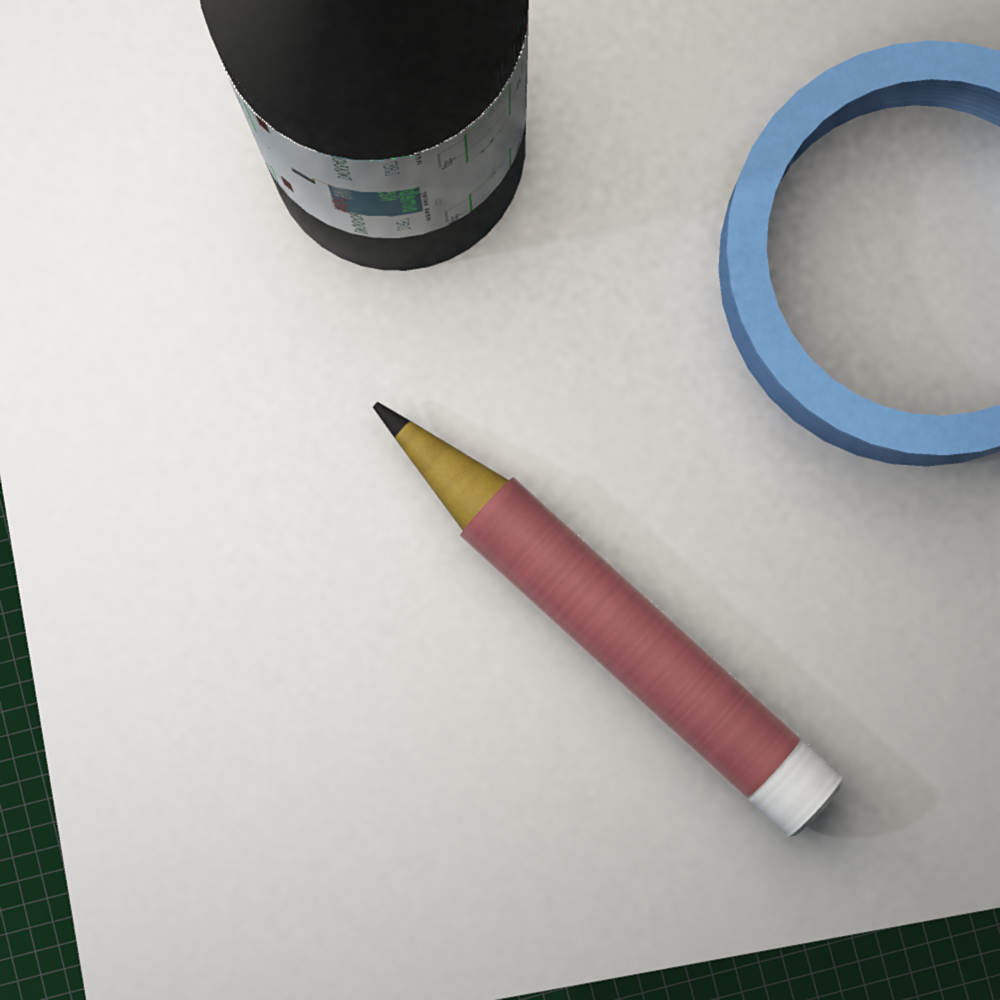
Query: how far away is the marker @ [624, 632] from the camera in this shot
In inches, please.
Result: 22.4 inches
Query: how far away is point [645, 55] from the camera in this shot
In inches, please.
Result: 23.6 inches
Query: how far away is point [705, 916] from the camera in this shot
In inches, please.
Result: 22.9 inches
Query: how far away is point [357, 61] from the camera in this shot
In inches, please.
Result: 17.3 inches
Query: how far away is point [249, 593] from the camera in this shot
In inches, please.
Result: 23.2 inches
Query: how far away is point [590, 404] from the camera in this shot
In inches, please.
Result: 23.3 inches
